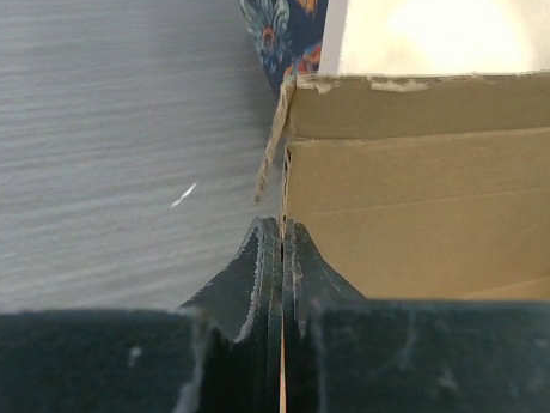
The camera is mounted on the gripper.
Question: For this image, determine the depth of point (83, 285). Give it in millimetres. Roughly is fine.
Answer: That's 270 mm.

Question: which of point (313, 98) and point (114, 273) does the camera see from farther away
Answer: My answer is point (114, 273).

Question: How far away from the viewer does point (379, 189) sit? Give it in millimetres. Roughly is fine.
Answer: About 164 mm from the camera.

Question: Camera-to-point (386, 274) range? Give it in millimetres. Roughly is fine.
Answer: Estimated at 214 mm.

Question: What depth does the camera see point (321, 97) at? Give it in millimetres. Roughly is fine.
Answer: 127 mm.

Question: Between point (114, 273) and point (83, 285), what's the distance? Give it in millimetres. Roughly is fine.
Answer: Around 17 mm.

